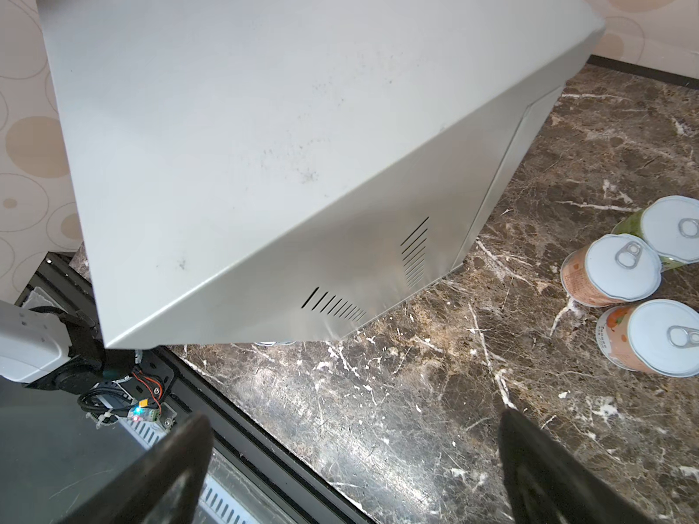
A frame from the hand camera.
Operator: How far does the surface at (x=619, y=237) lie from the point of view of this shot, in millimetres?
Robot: 338 mm
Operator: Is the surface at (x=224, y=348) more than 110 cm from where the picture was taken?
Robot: Nope
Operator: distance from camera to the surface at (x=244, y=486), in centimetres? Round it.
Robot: 43 cm
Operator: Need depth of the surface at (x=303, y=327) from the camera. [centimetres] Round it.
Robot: 25 cm
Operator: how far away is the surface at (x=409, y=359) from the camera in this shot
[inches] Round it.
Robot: 16 in
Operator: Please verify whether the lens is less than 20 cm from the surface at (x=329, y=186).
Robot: Yep
